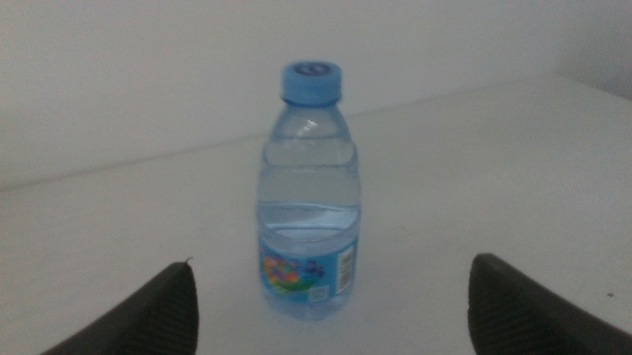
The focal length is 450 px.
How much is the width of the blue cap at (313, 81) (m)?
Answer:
~0.029 meters
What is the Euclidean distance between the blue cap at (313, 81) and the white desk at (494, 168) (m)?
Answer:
~0.307 meters
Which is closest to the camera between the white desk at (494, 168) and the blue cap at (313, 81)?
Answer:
the blue cap
